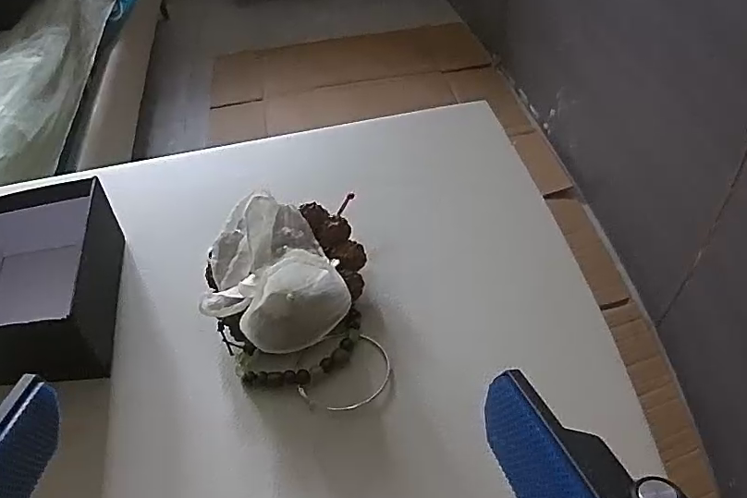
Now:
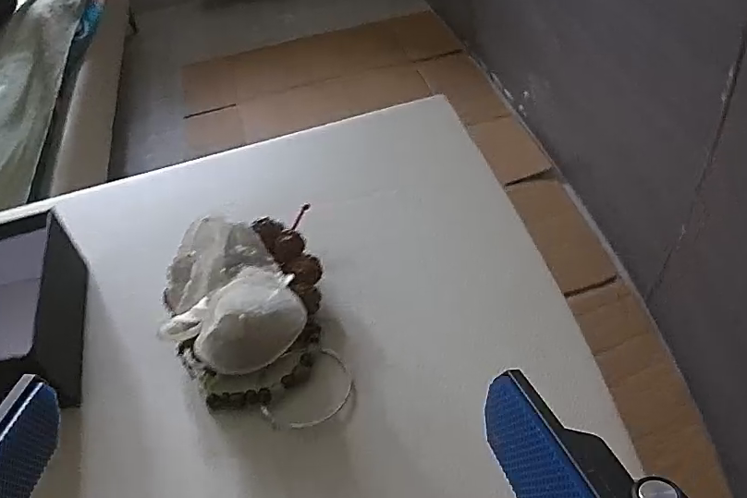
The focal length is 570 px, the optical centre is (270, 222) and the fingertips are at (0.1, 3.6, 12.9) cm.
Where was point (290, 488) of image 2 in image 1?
[325, 469]
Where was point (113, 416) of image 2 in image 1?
[143, 389]
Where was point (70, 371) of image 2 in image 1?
[105, 341]
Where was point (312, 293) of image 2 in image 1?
[355, 279]
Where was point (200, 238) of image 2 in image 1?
[249, 216]
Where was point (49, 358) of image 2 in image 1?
[87, 324]
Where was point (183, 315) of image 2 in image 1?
[228, 291]
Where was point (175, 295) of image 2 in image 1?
[219, 270]
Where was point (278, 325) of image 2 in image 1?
[324, 307]
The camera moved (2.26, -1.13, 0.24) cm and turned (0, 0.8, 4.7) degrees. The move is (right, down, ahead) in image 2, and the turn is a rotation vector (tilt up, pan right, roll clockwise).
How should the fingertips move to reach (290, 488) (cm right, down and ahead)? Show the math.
In image 1: (325, 469)
Lens distortion: too large to triangulate
Estimated depth ≈ 25.5 cm
Right of the camera ≈ 1.0 cm
Down from the camera ≈ 12.9 cm
From the fingertips = (right, down, depth) - fingertips = (1.0, 12.9, 25.5) - (0.1, 3.6, 12.9) = (0.9, 9.3, 12.6) cm
Between the fingers? no
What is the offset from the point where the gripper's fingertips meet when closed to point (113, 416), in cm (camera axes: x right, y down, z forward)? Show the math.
In image 1: (143, 389)
Lens distortion: too large to triangulate
Estimated depth ≈ 30.4 cm
Right of the camera ≈ -9.0 cm
Down from the camera ≈ 11.1 cm
From the fingertips = (right, down, depth) - fingertips = (-9.0, 11.1, 30.4) - (0.1, 3.6, 12.9) = (-9.1, 7.5, 17.5) cm
Between the fingers? no
